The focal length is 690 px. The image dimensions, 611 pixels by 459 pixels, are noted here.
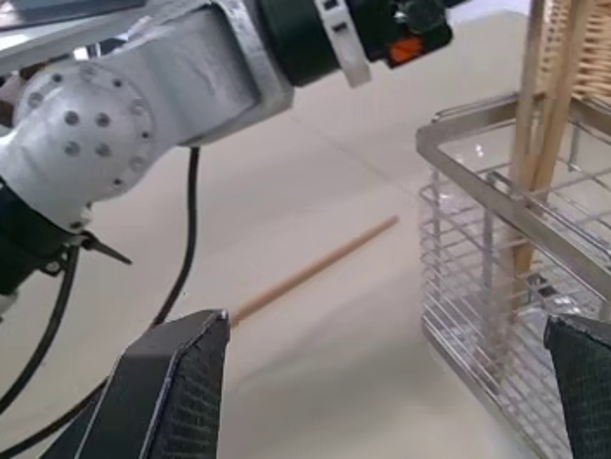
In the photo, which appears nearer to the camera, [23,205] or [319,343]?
[23,205]

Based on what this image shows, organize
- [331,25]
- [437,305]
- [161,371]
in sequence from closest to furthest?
1. [161,371]
2. [331,25]
3. [437,305]

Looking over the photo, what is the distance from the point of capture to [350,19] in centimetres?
26.5

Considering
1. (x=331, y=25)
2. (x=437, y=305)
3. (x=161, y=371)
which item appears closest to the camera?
(x=161, y=371)

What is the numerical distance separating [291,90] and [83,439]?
234mm

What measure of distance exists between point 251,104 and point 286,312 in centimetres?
20.2

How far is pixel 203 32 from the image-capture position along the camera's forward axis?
26.9 cm

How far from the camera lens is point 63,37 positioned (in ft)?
3.85

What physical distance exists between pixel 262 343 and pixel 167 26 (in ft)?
0.73

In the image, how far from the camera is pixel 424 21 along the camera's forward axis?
0.27 m

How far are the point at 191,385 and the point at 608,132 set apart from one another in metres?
0.27

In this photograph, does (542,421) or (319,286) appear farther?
(319,286)

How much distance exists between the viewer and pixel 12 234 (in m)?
0.28

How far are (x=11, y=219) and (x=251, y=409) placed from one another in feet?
0.57

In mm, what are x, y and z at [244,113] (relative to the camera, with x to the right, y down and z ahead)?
(-25, -46, 280)

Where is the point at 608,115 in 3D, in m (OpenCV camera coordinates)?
(0.125, -0.047, 0.291)

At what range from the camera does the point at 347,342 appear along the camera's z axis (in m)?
0.42

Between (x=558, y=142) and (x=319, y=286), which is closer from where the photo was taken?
(x=558, y=142)

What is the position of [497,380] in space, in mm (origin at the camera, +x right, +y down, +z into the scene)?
(104, 82, 367)

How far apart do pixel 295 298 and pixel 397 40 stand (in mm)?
232

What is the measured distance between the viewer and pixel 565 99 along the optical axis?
329 millimetres

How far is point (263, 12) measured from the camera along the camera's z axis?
0.27 m

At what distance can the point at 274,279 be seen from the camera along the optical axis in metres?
0.49
